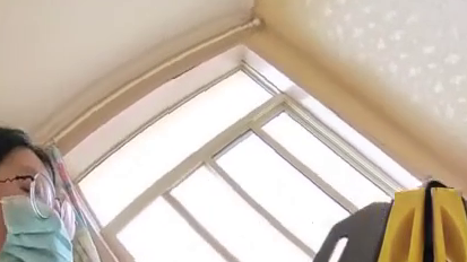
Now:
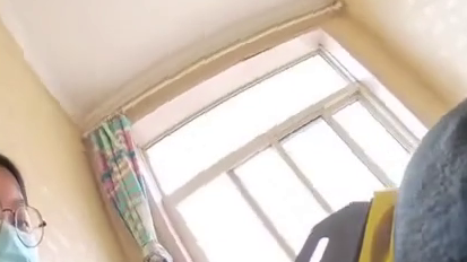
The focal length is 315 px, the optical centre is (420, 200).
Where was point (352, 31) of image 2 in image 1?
[273, 44]
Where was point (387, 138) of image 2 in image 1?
[318, 145]
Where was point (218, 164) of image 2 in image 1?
[153, 187]
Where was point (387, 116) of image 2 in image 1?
[314, 124]
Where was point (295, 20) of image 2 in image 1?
[217, 38]
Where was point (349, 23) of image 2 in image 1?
[270, 36]
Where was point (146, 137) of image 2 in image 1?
[78, 168]
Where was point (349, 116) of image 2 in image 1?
[279, 128]
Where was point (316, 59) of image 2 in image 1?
[239, 74]
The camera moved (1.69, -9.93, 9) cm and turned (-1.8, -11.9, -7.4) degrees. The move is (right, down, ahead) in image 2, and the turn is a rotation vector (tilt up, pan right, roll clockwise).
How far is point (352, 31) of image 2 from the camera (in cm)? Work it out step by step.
In image 1: (273, 44)
Lens distortion: too large to triangulate
Depth by eye ≈ 254.5 cm
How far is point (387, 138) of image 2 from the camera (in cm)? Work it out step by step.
In image 1: (318, 145)
Lens distortion: small
Corrected for the turn = (318, 145) rotated by (1.8, 11.9, 7.4) degrees = (394, 129)
Shift in y = 129 − 138 = -9 px, too small to triangulate
Depth by eye ≈ 242.0 cm
